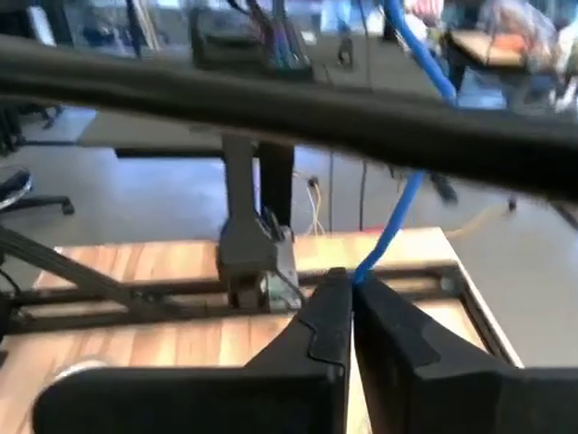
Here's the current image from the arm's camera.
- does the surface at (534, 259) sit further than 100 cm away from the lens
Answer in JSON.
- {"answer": true}
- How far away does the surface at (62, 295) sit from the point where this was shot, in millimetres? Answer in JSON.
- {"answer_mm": 631}
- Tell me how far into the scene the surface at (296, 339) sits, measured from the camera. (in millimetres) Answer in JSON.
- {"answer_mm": 66}
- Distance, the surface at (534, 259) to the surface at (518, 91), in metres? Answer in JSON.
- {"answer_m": 1.440}
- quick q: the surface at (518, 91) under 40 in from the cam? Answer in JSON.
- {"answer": false}
